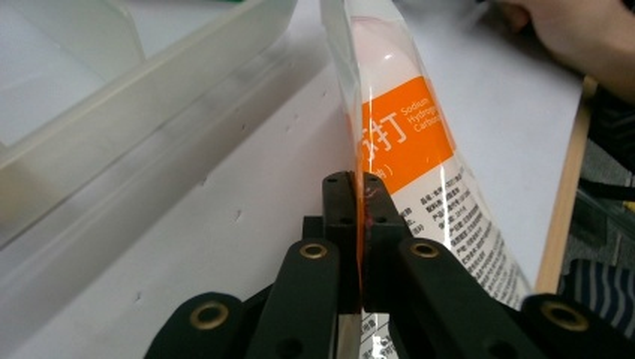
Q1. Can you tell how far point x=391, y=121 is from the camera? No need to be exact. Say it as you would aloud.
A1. one hundred fifty-four millimetres

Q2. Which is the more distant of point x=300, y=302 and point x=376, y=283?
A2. point x=376, y=283

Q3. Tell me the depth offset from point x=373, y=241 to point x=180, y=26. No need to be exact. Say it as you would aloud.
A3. one hundred fifty-three millimetres

